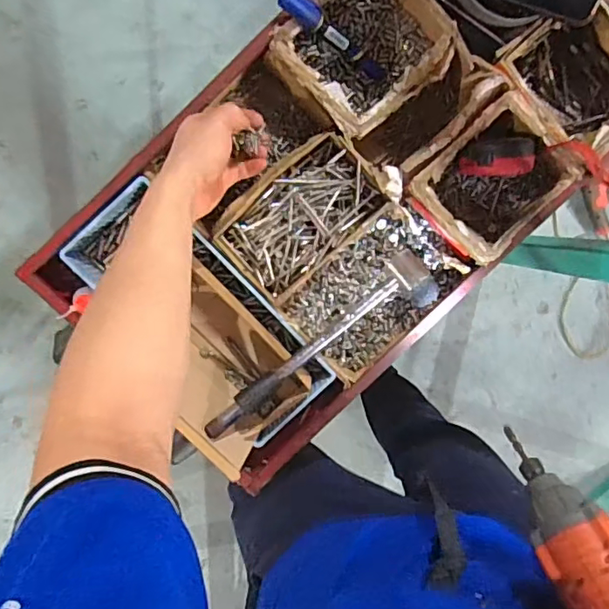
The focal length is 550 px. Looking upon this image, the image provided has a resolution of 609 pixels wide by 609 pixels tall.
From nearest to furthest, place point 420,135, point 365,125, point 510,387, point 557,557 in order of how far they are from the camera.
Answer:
point 557,557 < point 365,125 < point 420,135 < point 510,387

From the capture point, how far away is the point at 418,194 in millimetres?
580

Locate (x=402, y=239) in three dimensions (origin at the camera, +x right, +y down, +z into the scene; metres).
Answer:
(0.112, -0.075, 0.625)

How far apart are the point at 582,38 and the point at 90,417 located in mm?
630

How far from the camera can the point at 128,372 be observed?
355mm

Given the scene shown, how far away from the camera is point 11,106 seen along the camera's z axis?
3.894ft

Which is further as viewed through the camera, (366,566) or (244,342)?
(244,342)

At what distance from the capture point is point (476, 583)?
17.67 inches

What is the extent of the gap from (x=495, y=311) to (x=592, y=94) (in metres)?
0.74

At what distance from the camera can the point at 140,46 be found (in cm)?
119.3

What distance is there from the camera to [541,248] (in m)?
0.91

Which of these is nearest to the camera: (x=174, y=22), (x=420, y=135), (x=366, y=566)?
(x=366, y=566)

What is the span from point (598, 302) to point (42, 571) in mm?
1355

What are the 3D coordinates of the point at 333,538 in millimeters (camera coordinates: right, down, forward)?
(30, 237, 560)

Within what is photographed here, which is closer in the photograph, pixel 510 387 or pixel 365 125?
pixel 365 125

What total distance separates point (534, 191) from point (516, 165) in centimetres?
6.7

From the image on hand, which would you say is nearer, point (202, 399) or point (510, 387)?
point (202, 399)

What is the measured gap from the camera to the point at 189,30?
1.23 metres

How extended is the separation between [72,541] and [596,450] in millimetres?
1414

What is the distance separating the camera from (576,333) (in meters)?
1.33

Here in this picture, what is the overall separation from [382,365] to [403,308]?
0.07 metres

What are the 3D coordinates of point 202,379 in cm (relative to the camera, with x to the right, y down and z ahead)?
(-11.2, 8.2, 61.1)

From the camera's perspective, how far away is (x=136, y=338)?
37.4cm
